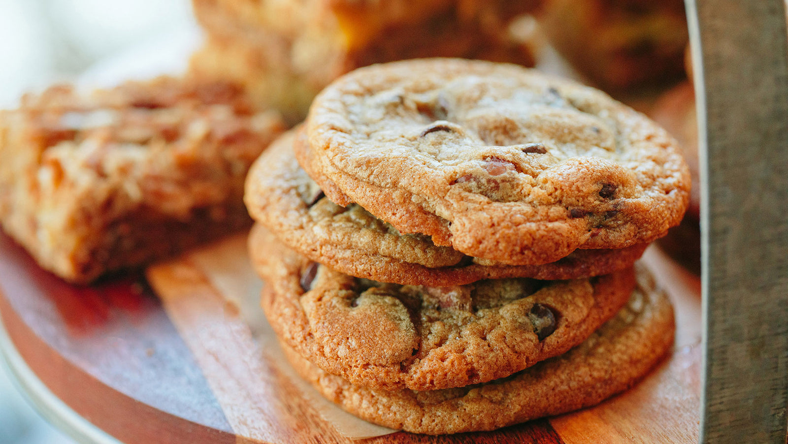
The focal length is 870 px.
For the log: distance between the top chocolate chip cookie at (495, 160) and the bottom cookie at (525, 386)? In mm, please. 52 millimetres.
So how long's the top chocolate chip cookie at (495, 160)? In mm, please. 85 millimetres.
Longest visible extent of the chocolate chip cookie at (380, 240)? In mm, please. 88 millimetres.
